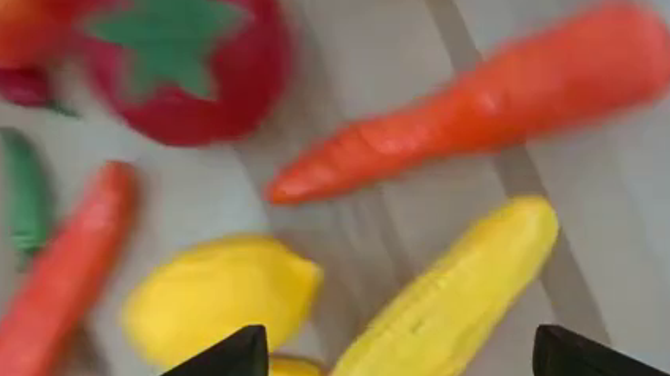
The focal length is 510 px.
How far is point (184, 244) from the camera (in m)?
0.21
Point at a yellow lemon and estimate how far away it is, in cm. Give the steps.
Position in the image: (239, 282)
Endpoints: (122, 314), (319, 281)
Size in the image = sqrt((319 - 122)**2 + (314 - 281)**2) = 200 px
Real size ~ 6.9 cm
Depth = focal length * real size / size in the image = 510 * 6.9 / 200 = 17.6 cm
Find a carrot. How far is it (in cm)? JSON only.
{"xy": [596, 65], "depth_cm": 15.3}
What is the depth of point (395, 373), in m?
0.17
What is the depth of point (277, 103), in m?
0.20
